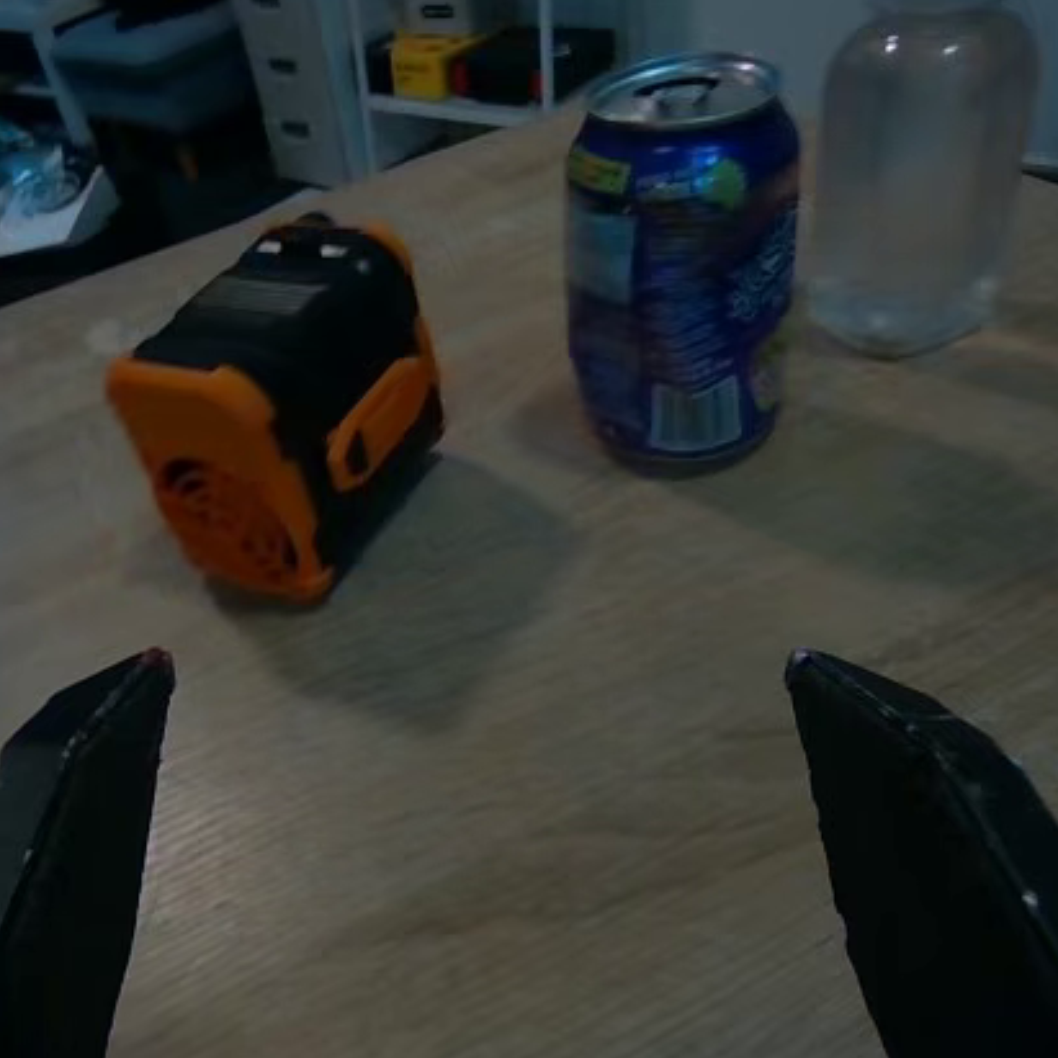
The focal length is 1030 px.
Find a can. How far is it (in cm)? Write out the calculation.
Location: (686, 261)
Edge pixels: (682, 55), (682, 474)
Span in pixels = 474 − 55 = 419 px
Actual span ≈ 11.0 cm
Distance = focal length × actual span ÷ span in pixels = 1030 × 11.0 ÷ 419 = 27.0 cm
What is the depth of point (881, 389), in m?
0.305
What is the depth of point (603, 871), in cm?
19.8
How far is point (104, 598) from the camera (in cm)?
28.5
